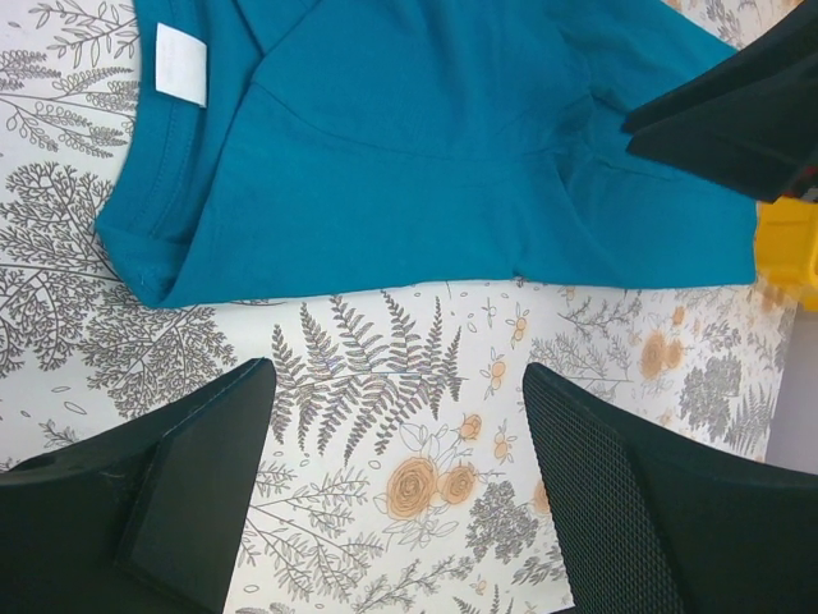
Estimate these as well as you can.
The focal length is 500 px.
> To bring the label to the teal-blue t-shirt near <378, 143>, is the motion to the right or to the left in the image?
right
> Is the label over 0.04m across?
no
